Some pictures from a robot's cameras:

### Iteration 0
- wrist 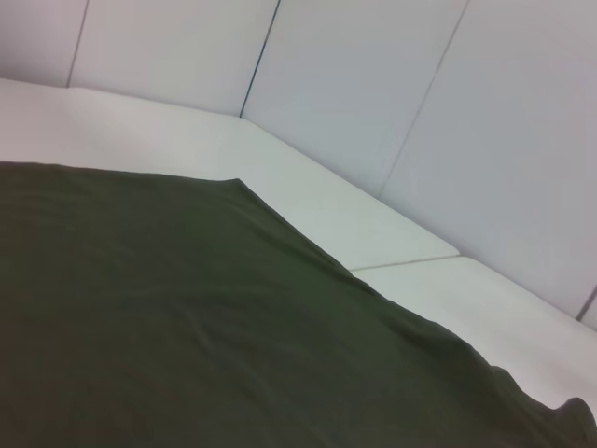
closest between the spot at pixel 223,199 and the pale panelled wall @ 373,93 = The spot at pixel 223,199
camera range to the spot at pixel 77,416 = 12.5 in
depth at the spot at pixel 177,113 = 40.8 in

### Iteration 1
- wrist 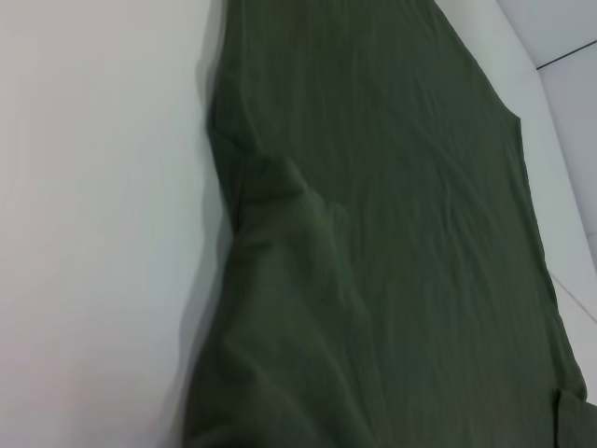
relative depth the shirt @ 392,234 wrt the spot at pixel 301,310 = 4.7 in
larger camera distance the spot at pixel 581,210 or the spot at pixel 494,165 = The spot at pixel 581,210
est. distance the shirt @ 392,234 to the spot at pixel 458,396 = 4.4 in
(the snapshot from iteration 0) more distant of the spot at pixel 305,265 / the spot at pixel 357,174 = The spot at pixel 357,174
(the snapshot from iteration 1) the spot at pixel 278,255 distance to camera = 9.3 in
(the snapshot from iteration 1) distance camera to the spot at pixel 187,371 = 7.9 in
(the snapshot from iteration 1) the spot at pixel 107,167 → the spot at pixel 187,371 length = 3.0 in
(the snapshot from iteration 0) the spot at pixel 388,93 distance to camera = 39.4 in
